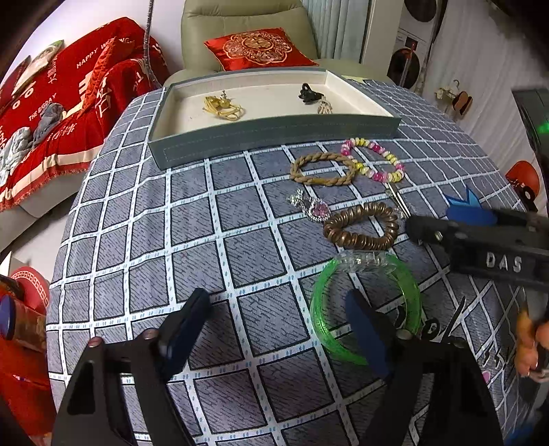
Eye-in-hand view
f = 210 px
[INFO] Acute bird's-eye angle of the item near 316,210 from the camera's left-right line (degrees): 54
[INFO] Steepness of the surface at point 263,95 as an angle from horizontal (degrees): 1
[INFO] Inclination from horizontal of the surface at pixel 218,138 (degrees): 87
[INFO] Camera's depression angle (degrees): 55
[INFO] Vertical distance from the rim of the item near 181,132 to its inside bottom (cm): 3.1
